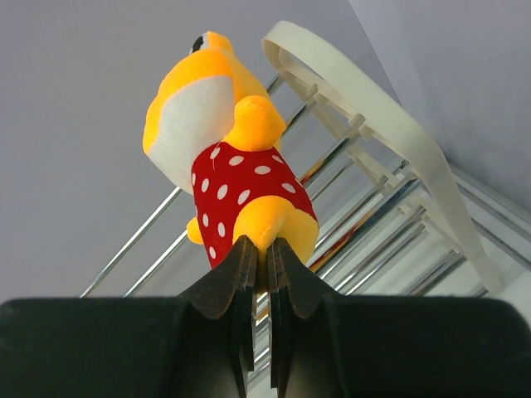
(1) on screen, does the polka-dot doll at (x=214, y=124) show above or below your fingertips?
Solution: above
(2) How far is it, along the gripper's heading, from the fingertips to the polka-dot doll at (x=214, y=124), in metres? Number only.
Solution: 0.08
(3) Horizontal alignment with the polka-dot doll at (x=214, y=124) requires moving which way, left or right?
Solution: left
